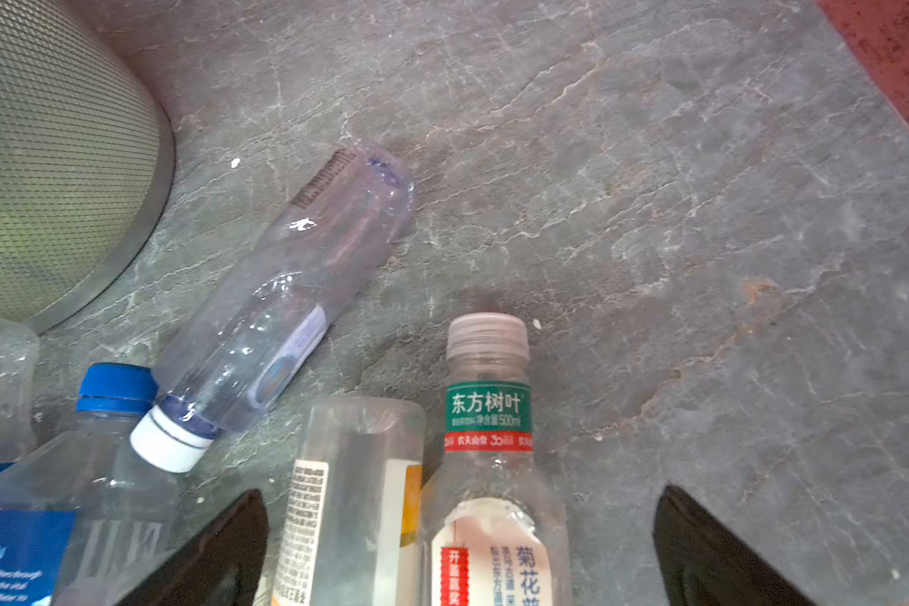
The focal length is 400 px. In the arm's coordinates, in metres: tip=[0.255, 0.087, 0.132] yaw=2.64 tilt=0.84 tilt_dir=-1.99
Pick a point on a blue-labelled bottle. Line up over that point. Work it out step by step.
Blue-labelled bottle: pixel (234, 357)
Going straight down, the gripper lands at: (470, 485)
Offset right in the picture ~ -0.110 m
Offset up in the picture ~ 0.051 m
Picture right, in the arm's axes = (cos(yaw), sin(yaw)) = (cos(2.64), sin(2.64)) = (-0.877, 0.481)
Picture up, in the arm's axes = (-sin(yaw), cos(yaw)) = (-0.481, -0.877)
Move = offset right * picture right + offset up * picture up = -0.110 * (-0.877, 0.481) + 0.051 * (-0.481, -0.877) = (0.072, -0.098) m
New position = tip + move = (0.255, 0.087) + (0.072, -0.098) = (0.327, -0.011) m
Distance to move = sqrt(0.072**2 + (-0.098)**2) = 0.122 m
Already lined up (within 0.02 m)? 0.122 >= 0.02, so no
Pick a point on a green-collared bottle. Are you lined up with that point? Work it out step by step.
Green-collared bottle: pixel (496, 600)
Going straight down, the gripper lands at: (470, 485)
Offset right in the picture ~ 0.009 m
Offset up in the picture ~ -0.034 m
Picture right, in the arm's axes = (cos(yaw), sin(yaw)) = (cos(2.64), sin(2.64)) = (-0.877, 0.481)
Picture up, in the arm's axes = (-sin(yaw), cos(yaw)) = (-0.481, -0.877)
Move = offset right * picture right + offset up * picture up = 0.009 * (-0.877, 0.481) + (-0.034) * (-0.481, -0.877) = (0.008, 0.034) m
New position = tip + move = (0.255, 0.087) + (0.008, 0.034) = (0.263, 0.121) m
Distance to move = sqrt(0.008**2 + 0.034**2) = 0.035 m
Lined up (within 0.02 m)? 0.035 >= 0.02, so no
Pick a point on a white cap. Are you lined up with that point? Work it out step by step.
White cap: pixel (484, 332)
Going straight down, the gripper lands at: (470, 485)
Offset right in the picture ~ 0.008 m
Offset up in the picture ~ 0.060 m
Picture right, in the arm's axes = (cos(yaw), sin(yaw)) = (cos(2.64), sin(2.64)) = (-0.877, 0.481)
Picture up, in the arm's axes = (-sin(yaw), cos(yaw)) = (-0.481, -0.877)
Move = offset right * picture right + offset up * picture up = 0.008 * (-0.877, 0.481) + 0.060 * (-0.481, -0.877) = (-0.036, -0.049) m
New position = tip + move = (0.255, 0.087) + (-0.036, -0.049) = (0.219, 0.038) m
Distance to move = sqrt((-0.036)**2 + (-0.049)**2) = 0.061 m
Lined up (within 0.02 m)? 0.061 >= 0.02, so no
